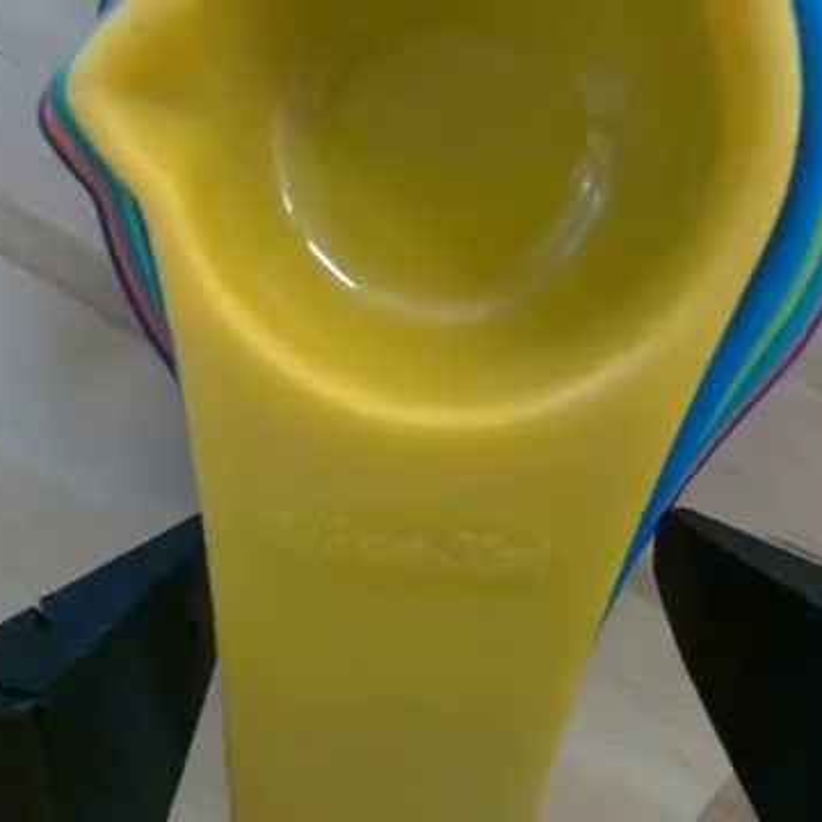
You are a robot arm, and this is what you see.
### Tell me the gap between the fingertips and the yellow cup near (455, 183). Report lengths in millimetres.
53 millimetres.

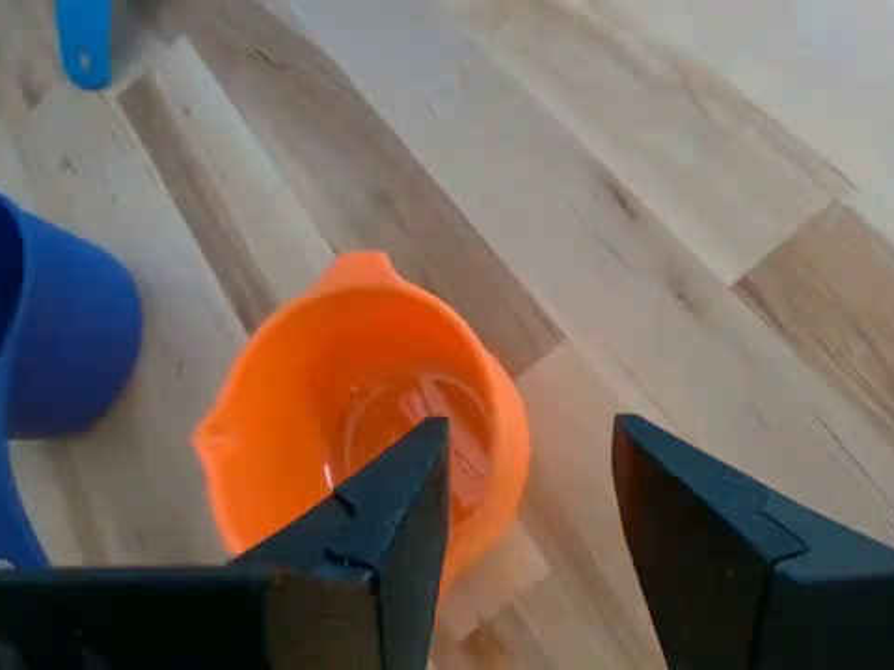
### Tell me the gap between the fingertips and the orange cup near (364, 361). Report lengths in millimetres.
84 millimetres.

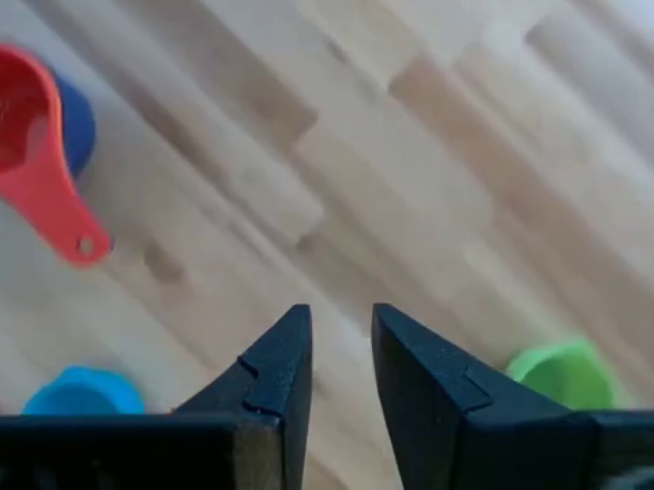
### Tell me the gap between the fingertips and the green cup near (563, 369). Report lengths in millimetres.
245 millimetres.

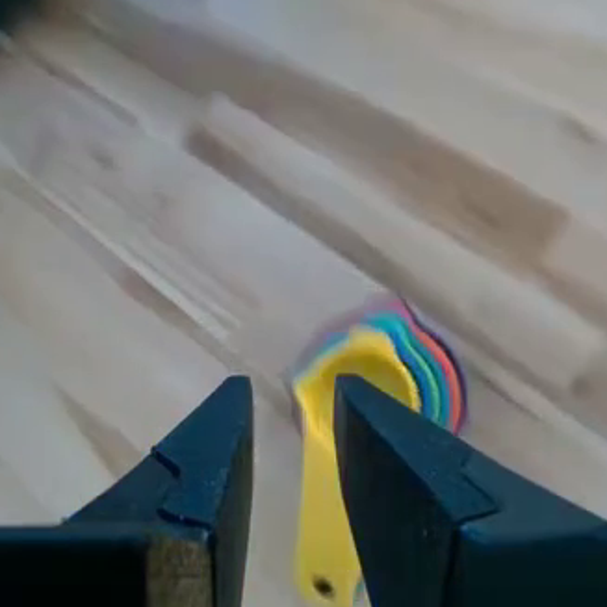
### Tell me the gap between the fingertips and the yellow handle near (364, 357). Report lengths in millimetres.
179 millimetres.

